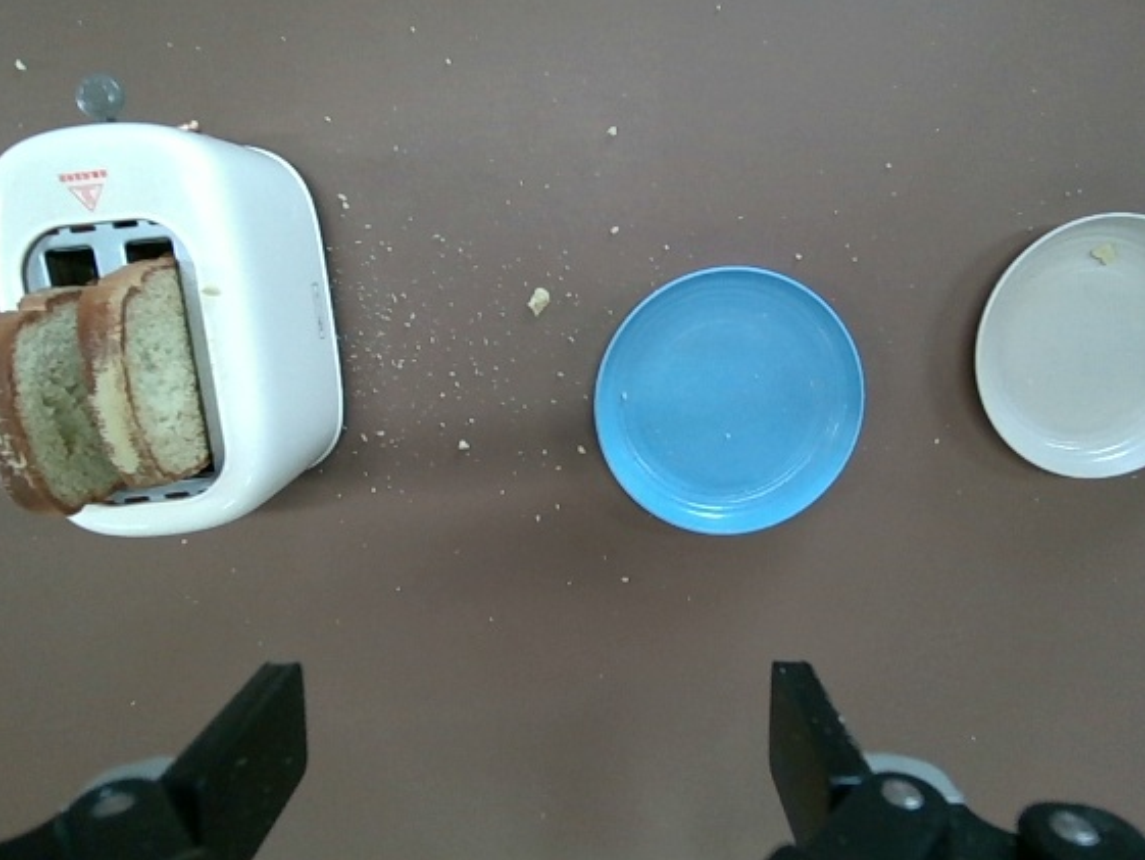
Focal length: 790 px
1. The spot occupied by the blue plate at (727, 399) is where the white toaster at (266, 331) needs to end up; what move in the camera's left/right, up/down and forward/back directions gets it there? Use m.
Right by 0.283 metres, down by 0.041 metres, forward by 0.154 metres
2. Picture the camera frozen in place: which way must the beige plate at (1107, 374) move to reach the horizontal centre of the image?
Left
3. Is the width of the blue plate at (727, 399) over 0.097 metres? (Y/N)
Y
